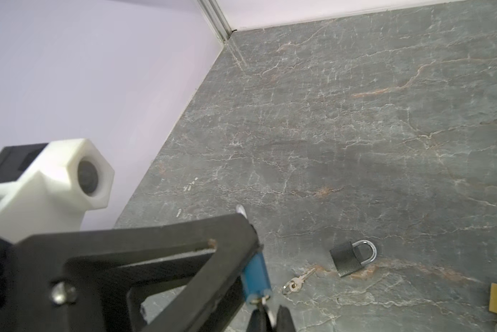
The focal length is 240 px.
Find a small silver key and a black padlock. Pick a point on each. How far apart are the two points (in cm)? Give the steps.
Small silver key: pixel (293, 286), depth ≈ 30.9 cm
Black padlock: pixel (346, 259), depth ≈ 28.5 cm
Difference in the image plane ≈ 7.1 cm
Depth difference = 30.9 − 28.5 = 2.4 cm
Distance = √(difference in the image plane² + depth difference²) = √(7.1² + 2.4²) = 7.5 cm
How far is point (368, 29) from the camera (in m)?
0.454
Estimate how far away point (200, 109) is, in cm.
57.8
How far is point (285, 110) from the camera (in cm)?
45.4
